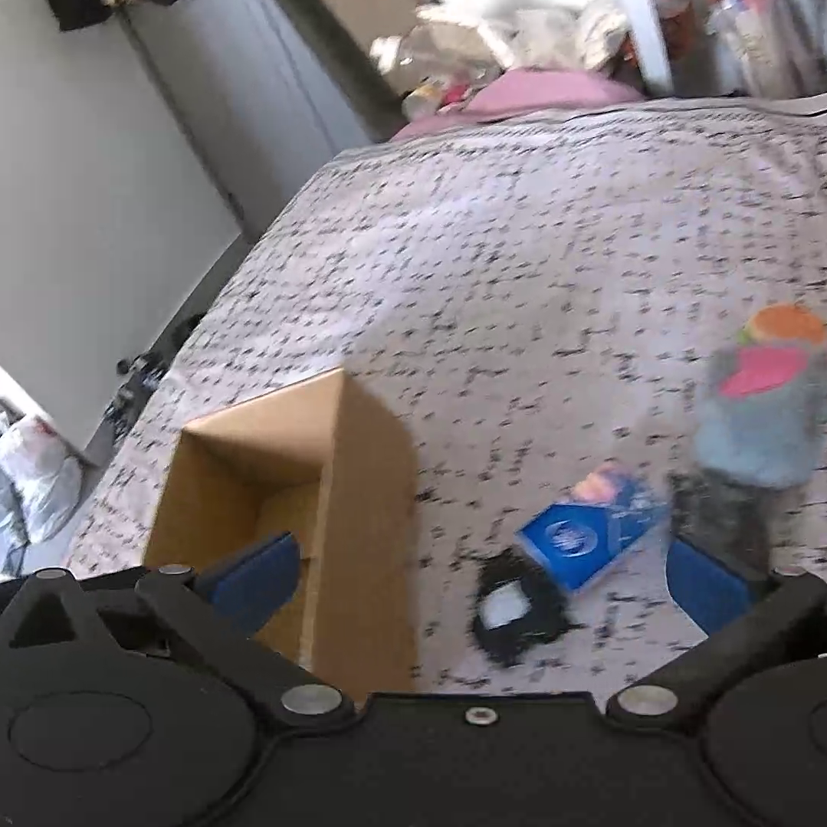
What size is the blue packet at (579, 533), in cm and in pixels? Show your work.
Actual size ≈ 7.2 cm
Endpoints: (542, 564), (644, 481)
Apparent size = √((644 − 542)² + (564 − 481)²) = 132 px
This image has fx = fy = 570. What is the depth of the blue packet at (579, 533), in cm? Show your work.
Depth = focal length × actual size ÷ apparent size = 570 × 7.2 ÷ 132 = 31.1 cm
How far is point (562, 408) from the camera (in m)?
0.380
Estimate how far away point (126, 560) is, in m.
0.436
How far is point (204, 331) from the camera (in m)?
0.617
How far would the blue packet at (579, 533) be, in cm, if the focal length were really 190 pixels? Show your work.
Depth = focal length × actual size ÷ apparent size = 190 × 7.2 ÷ 132 = 10.4 cm
